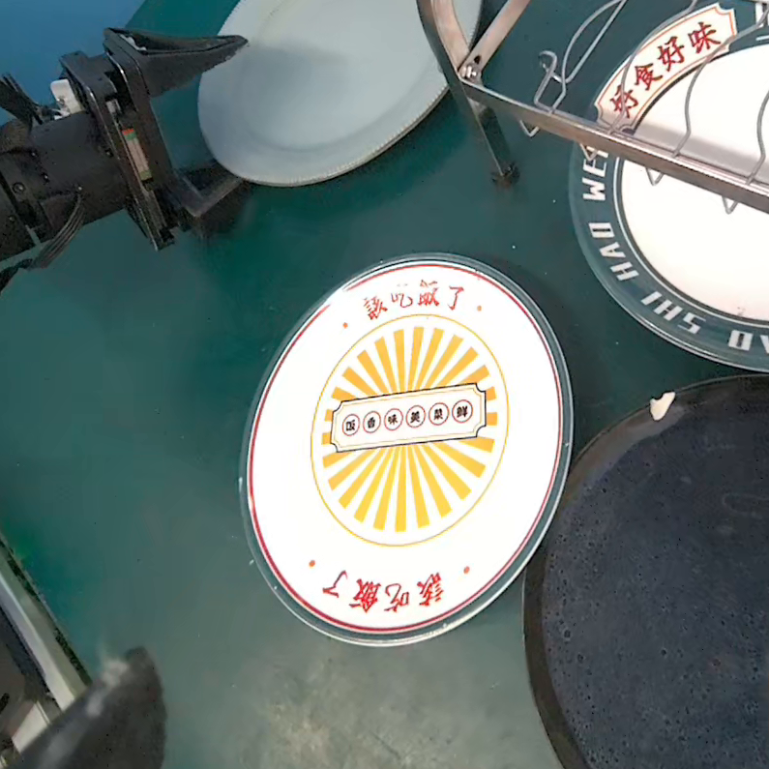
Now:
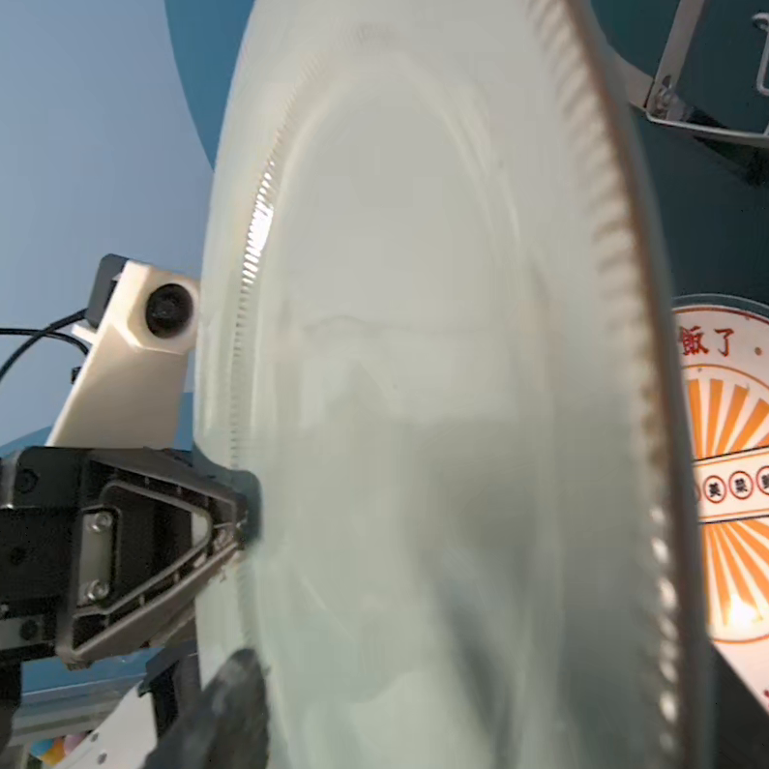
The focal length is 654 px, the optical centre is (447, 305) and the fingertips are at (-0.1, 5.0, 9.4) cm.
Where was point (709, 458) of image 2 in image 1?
[417, 390]
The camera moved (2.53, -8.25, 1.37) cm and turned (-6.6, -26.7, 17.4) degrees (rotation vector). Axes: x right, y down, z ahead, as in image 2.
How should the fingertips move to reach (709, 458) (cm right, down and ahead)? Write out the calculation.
Match in image 1: (417, 390)
Lens distortion: small
Without the rotation = (417, 390) rotated by (6.6, 26.7, -17.4) degrees = (752, 274)
Shift in y = 274 - 458 = -184 px
Pixels from centre = 274 - 305 = -31 px
Depth = (focal length * move down - pixels from centre * move ahead) / shift = (654 * (-8.25) - (-31) * 1.37) / (-184) = (-5395.5 - (-42.47)) / (-184) = -5353.03 / (-184) = 29.1 cm
Right of the camera ~ 11.7 cm
Down from the camera ~ 6.4 cm
Offset = (right, down, depth) - fingertips = (11.7, 6.4, 29.1) - (-0.1, 5.0, 9.4) = (11.8, 1.4, 19.7) cm
Would the fingertips close on that exact spot? no
